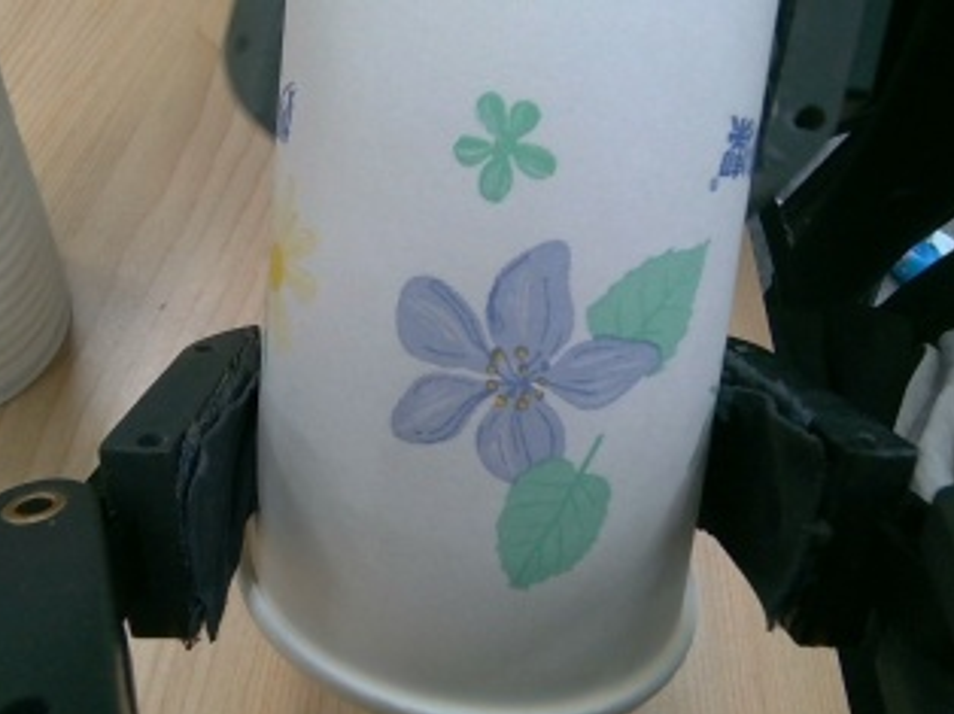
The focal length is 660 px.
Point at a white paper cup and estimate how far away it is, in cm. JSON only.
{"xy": [514, 138], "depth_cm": 6.1}
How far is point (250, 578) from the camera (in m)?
0.089
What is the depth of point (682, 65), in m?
0.061
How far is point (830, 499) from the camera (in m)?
0.065
